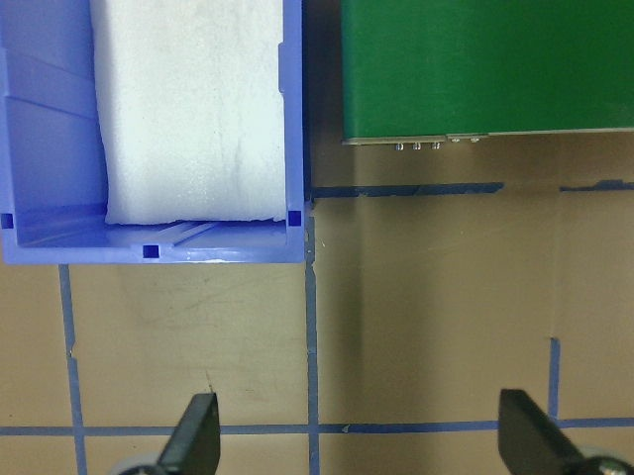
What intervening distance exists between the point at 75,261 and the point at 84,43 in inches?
7.77

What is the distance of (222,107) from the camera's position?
39.4 cm

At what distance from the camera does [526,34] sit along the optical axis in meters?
0.346

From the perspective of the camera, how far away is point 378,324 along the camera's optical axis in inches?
17.67

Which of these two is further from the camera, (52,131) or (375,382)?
(375,382)

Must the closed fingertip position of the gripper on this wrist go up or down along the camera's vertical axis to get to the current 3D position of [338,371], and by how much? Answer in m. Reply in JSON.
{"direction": "down", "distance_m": 0.076}

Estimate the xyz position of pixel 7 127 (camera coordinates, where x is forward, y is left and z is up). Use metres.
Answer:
(0.297, 0.204, 0.071)

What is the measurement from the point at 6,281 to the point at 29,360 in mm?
83

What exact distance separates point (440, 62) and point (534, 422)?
0.958ft

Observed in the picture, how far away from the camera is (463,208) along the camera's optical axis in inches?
17.01

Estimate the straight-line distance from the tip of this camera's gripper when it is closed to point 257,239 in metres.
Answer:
0.194

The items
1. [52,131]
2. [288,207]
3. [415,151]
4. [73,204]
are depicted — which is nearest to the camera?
[288,207]

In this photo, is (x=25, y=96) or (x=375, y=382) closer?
(x=25, y=96)

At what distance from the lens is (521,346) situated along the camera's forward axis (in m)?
0.450

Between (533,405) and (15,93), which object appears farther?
(15,93)

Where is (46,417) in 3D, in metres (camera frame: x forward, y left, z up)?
(0.467, 0.282, -0.185)

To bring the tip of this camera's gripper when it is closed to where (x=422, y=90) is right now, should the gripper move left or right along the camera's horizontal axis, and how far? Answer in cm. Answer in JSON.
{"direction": "right", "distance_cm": 6.6}

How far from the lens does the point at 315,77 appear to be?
417mm

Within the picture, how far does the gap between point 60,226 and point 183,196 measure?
0.322 ft

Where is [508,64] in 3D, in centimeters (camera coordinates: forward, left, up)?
(34.8, -14.3, 13.1)

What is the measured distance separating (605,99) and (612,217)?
5.17 inches

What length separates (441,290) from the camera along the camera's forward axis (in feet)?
1.454

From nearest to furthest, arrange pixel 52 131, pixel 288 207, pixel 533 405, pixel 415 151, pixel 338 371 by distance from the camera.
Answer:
pixel 533 405
pixel 288 207
pixel 52 131
pixel 415 151
pixel 338 371

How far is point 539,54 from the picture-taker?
347 millimetres

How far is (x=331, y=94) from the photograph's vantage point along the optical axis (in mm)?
419

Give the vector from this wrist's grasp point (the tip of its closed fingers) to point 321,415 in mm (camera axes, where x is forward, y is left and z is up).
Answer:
(302, 12, -122)

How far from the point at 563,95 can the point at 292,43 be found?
213mm
